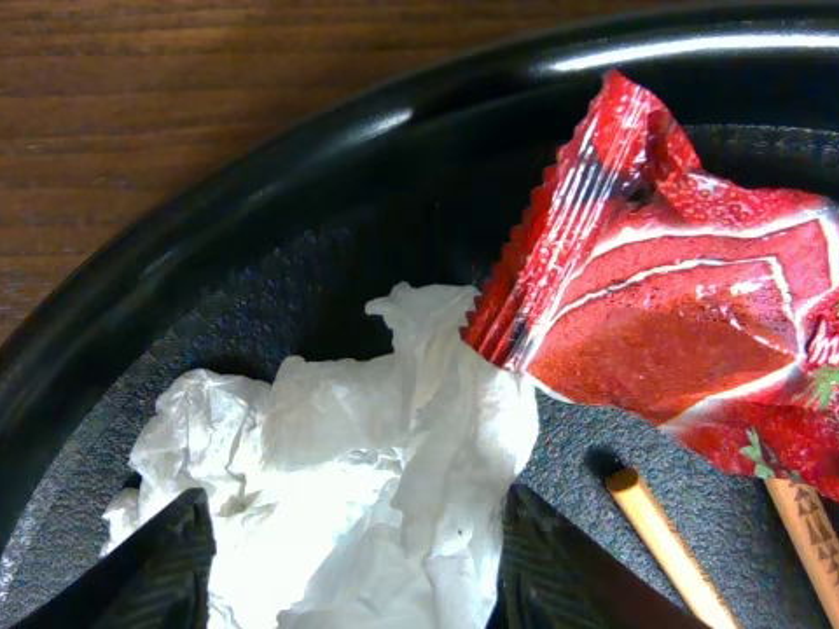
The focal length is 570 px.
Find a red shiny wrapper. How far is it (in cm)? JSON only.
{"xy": [700, 303], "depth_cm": 9.1}
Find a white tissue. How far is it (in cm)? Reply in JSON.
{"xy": [353, 462], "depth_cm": 10.2}
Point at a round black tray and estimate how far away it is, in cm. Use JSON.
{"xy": [378, 200], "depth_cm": 10.9}
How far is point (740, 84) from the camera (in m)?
0.098
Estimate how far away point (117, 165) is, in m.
0.118
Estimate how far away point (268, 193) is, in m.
0.098
